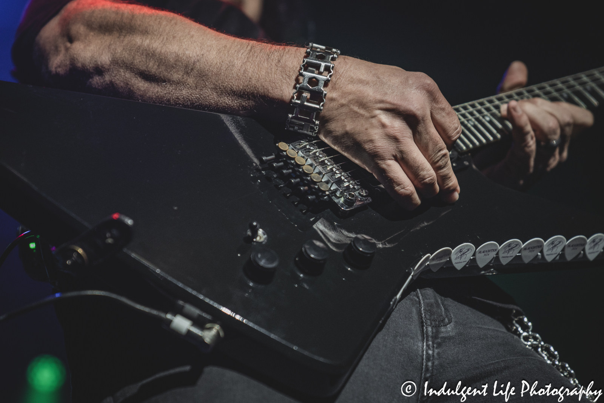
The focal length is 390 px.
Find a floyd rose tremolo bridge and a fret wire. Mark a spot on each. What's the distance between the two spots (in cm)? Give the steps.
Floyd rose tremolo bridge: at (316, 175), depth ≈ 27.6 cm
Fret wire: at (483, 128), depth ≈ 43.3 cm
Offset in the image plane ≈ 19.8 cm
Depth offset = 43.3 - 27.6 = 15.7 cm
Total distance = sqrt(offset in the image plane^2 + depth offset^2) = sqrt(19.8^2 + 15.7^2) = 25.3 cm
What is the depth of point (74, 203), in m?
0.211
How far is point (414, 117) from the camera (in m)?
0.303
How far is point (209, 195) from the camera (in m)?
0.243
